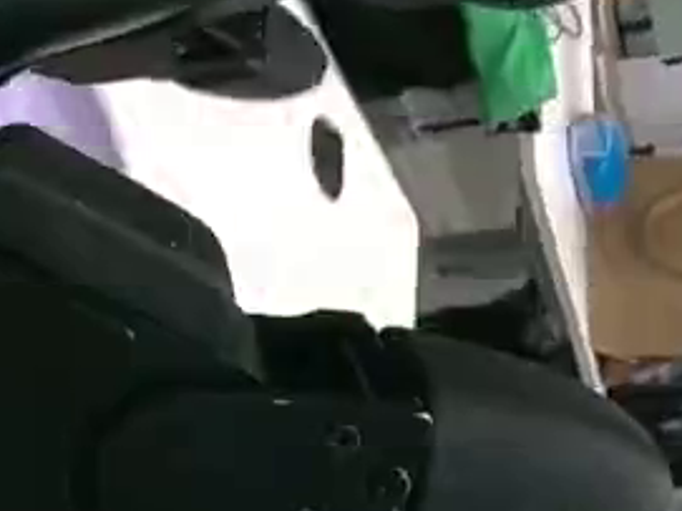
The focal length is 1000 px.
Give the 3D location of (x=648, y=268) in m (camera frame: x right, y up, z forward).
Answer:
(0.448, -0.018, 1.423)

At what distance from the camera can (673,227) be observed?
4.621 feet

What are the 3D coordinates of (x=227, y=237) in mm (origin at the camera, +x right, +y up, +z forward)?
(-59, 10, 529)

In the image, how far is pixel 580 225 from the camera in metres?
1.439

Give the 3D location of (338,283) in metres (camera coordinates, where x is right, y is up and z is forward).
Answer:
(-0.001, -0.018, 0.679)

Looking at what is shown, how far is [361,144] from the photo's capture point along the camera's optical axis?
30.02 inches

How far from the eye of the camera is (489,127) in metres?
1.036

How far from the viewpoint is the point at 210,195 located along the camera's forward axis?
1.709 ft

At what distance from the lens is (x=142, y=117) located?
0.464 meters

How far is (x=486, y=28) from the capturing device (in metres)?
0.961

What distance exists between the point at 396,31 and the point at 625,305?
673mm

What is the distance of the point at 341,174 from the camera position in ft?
2.341

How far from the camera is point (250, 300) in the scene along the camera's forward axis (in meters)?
0.547
